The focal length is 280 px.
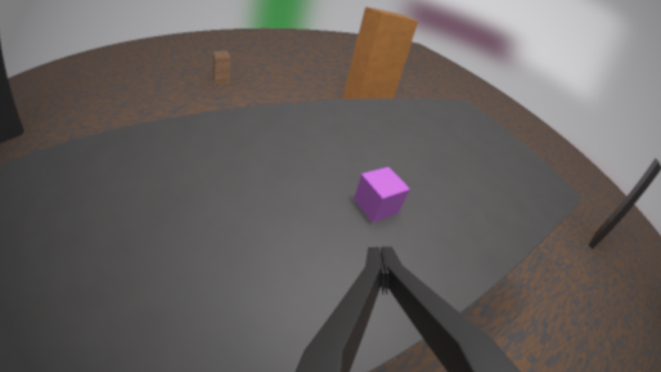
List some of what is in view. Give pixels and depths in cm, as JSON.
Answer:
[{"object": "cube", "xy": [381, 193], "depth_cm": 38.2}]

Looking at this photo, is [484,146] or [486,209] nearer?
[486,209]

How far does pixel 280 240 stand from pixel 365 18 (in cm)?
174.7

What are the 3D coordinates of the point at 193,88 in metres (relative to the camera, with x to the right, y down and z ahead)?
(-1.184, -0.818, 2.058)

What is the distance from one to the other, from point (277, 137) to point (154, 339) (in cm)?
41.5

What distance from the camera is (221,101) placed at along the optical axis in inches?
76.80

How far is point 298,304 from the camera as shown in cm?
30.0

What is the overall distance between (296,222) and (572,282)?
1.784 metres

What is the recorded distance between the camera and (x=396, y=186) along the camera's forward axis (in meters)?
0.401

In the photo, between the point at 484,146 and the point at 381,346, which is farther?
the point at 484,146

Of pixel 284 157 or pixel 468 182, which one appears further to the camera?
pixel 468 182

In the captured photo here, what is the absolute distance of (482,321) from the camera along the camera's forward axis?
3.162 feet

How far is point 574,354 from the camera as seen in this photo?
79.7 cm

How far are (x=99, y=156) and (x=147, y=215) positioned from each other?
0.717 ft

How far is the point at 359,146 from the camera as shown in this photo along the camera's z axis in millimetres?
563

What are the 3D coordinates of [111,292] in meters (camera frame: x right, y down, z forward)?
(-0.277, 0.130, 0.250)

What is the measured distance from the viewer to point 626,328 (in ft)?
2.799

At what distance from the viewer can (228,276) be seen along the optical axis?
31.0cm
